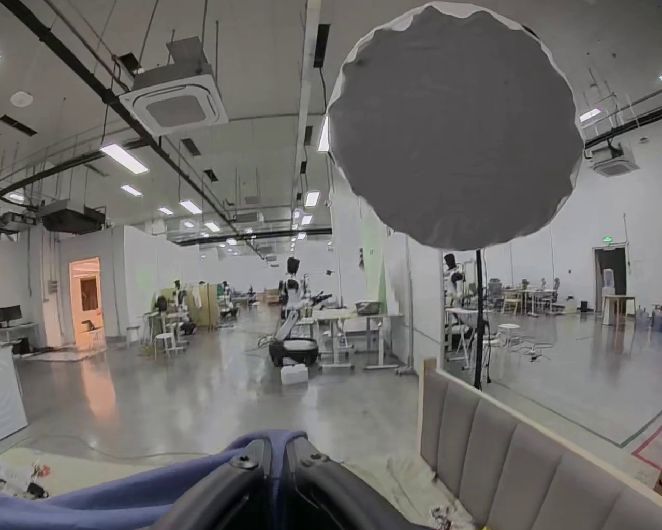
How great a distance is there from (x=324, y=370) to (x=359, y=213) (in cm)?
356.9

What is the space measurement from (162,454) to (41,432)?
1.41 meters

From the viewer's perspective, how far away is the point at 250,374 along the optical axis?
3662mm

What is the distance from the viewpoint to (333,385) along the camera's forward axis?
3.18 m

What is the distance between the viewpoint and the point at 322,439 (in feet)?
6.38

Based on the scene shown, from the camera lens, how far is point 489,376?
3.10 meters

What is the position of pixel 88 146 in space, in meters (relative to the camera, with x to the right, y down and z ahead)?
(-5.428, -3.101, 4.986)

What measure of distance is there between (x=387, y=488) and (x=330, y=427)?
149.5cm

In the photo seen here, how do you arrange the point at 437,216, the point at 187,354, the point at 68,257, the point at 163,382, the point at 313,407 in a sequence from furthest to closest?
the point at 68,257 > the point at 187,354 > the point at 163,382 > the point at 313,407 > the point at 437,216

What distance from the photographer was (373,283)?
4126mm

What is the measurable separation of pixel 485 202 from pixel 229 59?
5.30m

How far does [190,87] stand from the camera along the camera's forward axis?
250.0 centimetres

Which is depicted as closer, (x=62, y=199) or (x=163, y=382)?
(x=163, y=382)

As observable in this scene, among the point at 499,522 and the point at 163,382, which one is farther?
the point at 163,382

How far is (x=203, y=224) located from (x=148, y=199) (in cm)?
176.0

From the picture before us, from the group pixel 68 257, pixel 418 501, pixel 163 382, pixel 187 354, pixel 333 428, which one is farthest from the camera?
pixel 68 257

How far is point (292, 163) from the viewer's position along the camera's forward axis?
7950mm

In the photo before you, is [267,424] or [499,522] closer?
[499,522]

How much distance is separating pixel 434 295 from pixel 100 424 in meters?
3.42

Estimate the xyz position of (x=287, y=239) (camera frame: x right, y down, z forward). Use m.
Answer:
(-1.105, -0.679, 7.553)

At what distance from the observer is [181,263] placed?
7332 mm

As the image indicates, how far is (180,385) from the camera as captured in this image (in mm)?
3169

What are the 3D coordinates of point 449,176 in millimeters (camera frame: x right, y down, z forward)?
(386, -293, 901)
